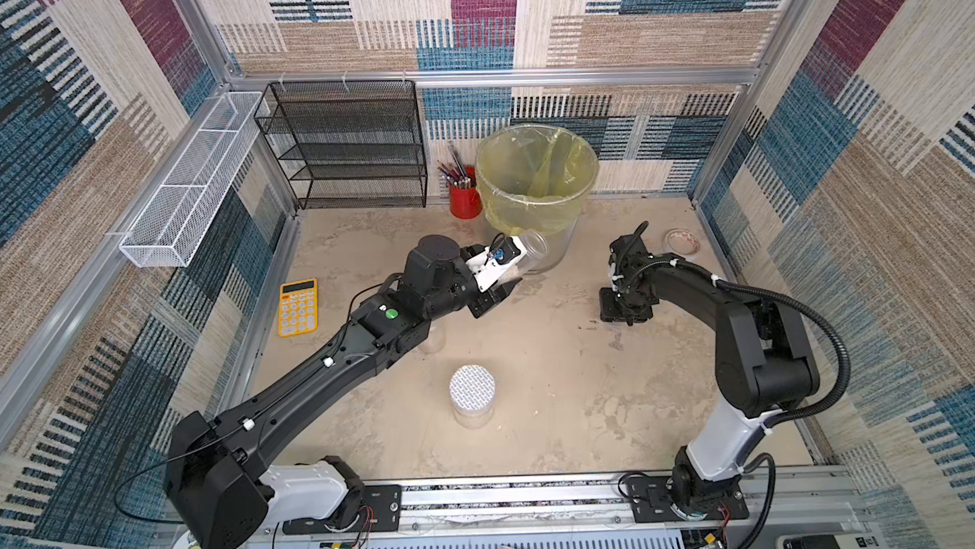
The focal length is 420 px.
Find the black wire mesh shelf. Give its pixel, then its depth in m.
(339, 144), 1.123 m
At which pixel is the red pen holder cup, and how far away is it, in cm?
(465, 206), 117.8 cm
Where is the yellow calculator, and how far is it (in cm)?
(299, 301), 100.9 cm
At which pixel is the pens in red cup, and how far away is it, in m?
(461, 179), 1.045 m
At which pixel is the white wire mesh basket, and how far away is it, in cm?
(234, 121), 93.4 cm
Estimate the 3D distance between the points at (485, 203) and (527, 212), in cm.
12.1
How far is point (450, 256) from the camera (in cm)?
55.2
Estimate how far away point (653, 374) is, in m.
0.907
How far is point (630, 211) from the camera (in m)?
1.206
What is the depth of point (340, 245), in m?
1.141
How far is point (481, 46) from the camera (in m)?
0.920
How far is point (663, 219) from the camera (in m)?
1.192
